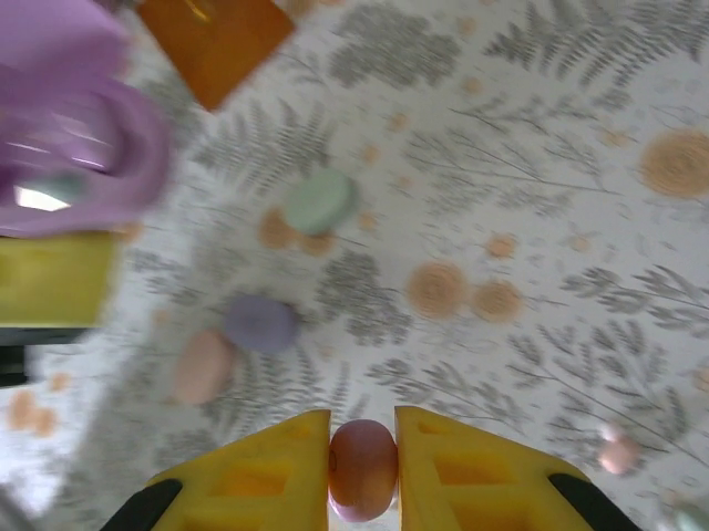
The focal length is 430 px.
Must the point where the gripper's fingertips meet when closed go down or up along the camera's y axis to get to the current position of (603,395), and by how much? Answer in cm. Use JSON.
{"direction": "down", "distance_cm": 4.1}

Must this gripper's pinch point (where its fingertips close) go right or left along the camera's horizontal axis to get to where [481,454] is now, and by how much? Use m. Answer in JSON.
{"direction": "right", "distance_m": 0.019}

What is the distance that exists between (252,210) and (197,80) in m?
0.164

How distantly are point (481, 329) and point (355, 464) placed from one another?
220 mm

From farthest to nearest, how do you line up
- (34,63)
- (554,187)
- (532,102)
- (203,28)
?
(203,28)
(532,102)
(554,187)
(34,63)

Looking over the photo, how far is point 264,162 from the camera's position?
0.395 m

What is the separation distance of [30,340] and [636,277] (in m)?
0.304

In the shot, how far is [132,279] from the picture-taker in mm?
420

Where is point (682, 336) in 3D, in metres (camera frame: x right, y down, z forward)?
(0.187, 0.041, 0.245)

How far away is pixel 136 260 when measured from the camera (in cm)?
42.5

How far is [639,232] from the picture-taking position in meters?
0.267

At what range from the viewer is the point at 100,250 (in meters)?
0.126

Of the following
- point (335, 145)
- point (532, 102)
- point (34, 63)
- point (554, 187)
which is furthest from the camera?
point (335, 145)

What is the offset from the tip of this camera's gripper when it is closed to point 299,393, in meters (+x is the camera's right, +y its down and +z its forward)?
(-0.045, 0.061, 0.231)

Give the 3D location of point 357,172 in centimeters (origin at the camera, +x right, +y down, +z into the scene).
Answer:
(0.0, -7.6, 35.5)

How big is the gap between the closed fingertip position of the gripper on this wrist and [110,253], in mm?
92

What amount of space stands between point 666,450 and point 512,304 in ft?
0.372

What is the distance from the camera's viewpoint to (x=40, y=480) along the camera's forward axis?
0.399 meters

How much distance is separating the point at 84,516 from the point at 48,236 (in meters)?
0.370

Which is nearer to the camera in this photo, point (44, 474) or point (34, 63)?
point (34, 63)

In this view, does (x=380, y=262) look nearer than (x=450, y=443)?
No

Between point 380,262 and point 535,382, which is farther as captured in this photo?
point 380,262

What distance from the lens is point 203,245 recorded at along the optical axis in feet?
1.303

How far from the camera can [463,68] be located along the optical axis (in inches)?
13.51

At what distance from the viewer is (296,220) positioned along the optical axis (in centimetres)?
33.6

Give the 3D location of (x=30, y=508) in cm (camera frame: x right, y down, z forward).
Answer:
(-30.1, 22.4, 39.4)

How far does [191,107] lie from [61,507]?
0.398 metres
